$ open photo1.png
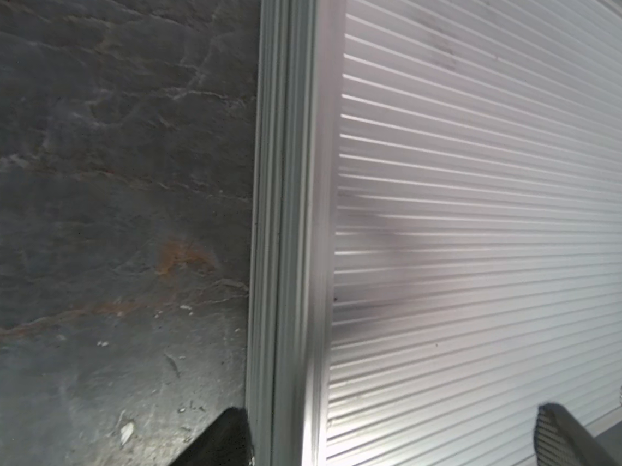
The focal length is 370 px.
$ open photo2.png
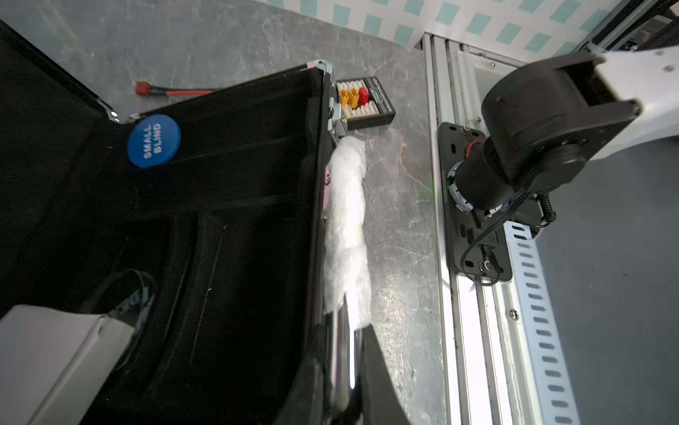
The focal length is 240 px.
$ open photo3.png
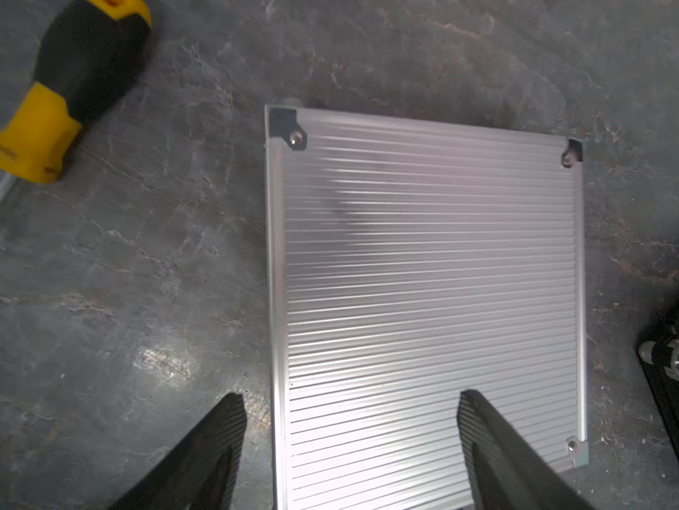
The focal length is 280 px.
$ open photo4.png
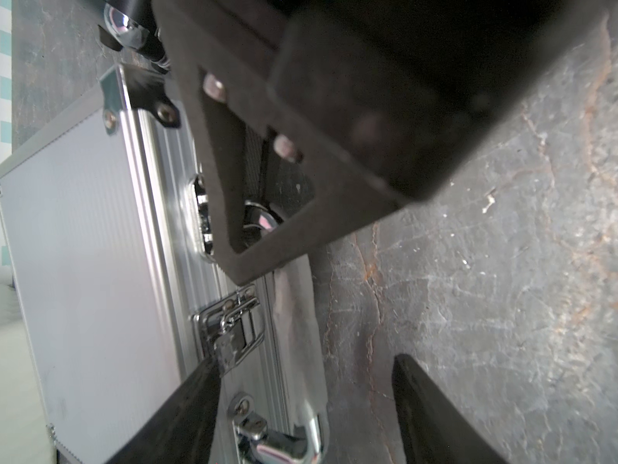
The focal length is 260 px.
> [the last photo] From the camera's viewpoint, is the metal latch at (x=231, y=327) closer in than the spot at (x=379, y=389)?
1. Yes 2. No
1
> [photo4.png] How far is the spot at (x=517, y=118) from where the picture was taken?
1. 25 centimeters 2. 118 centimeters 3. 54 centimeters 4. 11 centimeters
4
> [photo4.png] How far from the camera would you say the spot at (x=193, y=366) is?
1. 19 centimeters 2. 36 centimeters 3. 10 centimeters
3
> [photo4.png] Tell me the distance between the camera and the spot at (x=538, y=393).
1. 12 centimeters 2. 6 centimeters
1
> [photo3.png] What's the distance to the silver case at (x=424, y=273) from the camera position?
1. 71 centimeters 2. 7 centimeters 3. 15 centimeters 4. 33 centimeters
3
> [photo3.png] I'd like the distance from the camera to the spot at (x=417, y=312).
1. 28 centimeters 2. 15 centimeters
2
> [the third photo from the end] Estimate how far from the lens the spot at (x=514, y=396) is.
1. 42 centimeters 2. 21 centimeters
2
